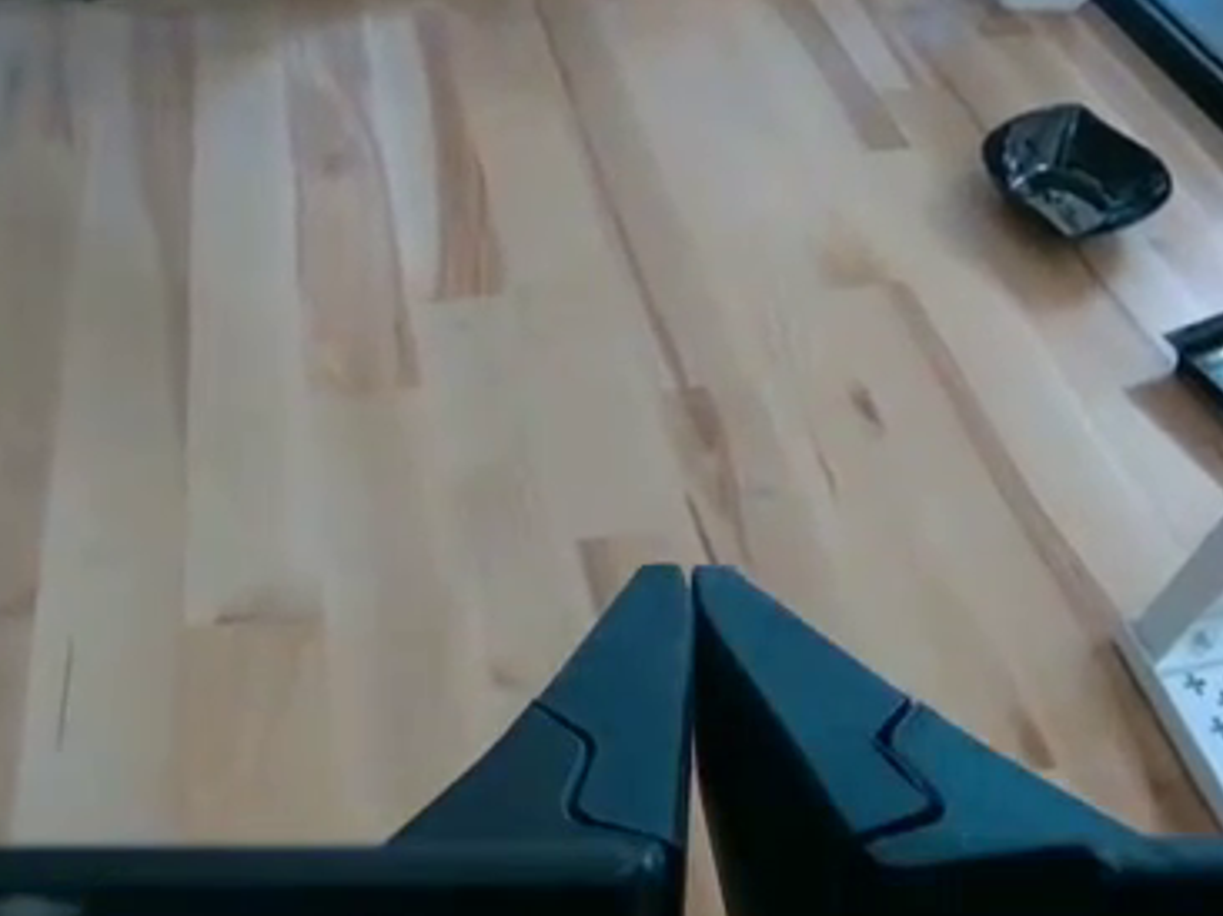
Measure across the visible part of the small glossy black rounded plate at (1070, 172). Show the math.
True size ≈ 7.9 cm
Opposite edges: (1004, 125), (1142, 219)
Apparent size = √((1142 - 1004)² + (219 - 125)²) = 167 px
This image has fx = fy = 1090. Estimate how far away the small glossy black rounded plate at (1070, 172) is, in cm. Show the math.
Depth = focal length · true size / apparent size = 1090 · 7.9 / 167 = 51.6 cm
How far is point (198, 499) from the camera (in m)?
0.380
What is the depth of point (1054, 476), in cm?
41.7
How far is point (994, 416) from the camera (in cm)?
43.6
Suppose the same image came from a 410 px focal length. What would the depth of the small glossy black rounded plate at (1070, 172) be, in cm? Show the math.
Depth = focal length · true size / apparent size = 410 · 7.9 / 167 = 19.4 cm
